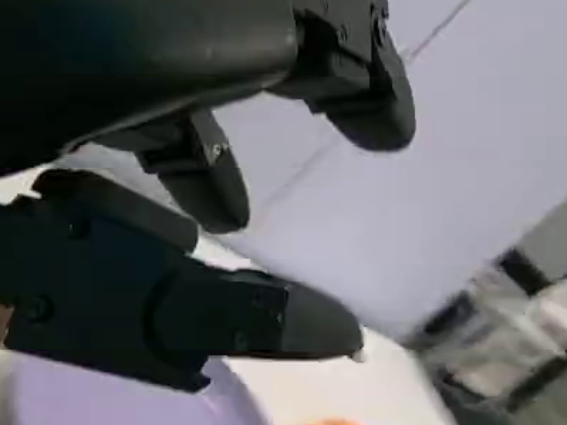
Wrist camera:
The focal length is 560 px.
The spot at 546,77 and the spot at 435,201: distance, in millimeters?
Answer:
Approximately 227 millimeters.
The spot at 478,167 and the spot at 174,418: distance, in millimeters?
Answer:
Approximately 579 millimeters.
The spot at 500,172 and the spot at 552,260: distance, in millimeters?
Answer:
Approximately 1911 millimeters.
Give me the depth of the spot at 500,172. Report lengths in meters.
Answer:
It's about 0.824 meters away.
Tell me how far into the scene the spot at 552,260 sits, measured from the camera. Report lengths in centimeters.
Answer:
The camera is 249.0 centimeters from the spot at 552,260.
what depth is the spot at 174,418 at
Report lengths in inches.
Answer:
15.9 inches from the camera.
